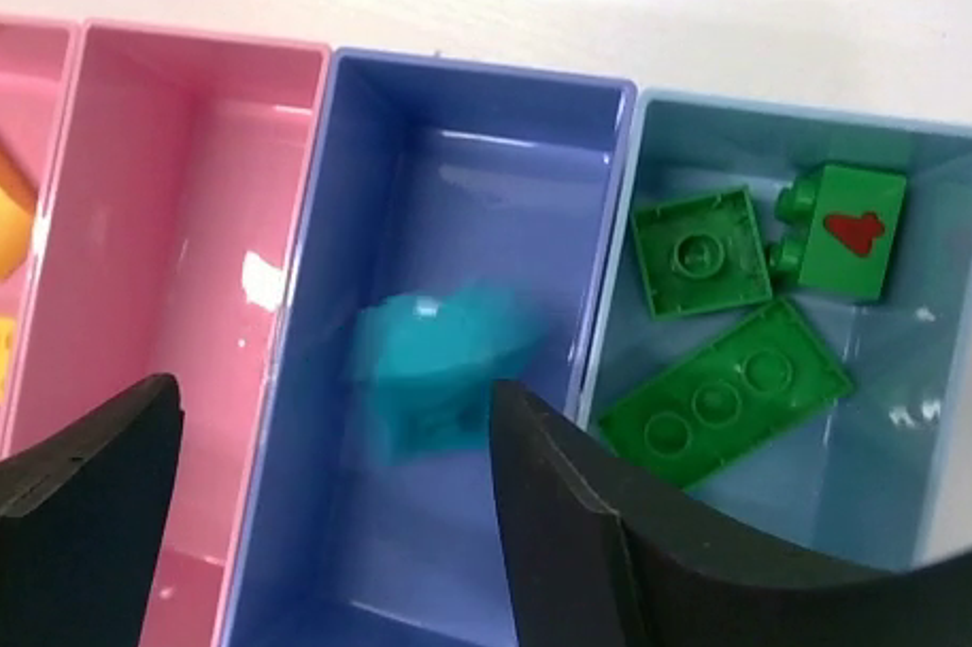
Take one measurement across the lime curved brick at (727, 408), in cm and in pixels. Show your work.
True size ≈ 3.0 cm
Edge pixels: (693, 357), (753, 447)
Size in pixels = √((753 − 693)² + (447 − 357)²) = 108 px
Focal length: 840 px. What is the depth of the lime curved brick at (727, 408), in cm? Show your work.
Depth = focal length × true size ÷ size in pixels = 840 × 3.0 ÷ 108 = 23.3 cm
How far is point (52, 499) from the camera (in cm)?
9.2
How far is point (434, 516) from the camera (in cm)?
26.5
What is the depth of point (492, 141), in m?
0.265
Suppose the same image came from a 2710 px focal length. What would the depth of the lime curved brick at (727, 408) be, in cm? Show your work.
Depth = focal length × true size ÷ size in pixels = 2710 × 3.0 ÷ 108 = 75.3 cm
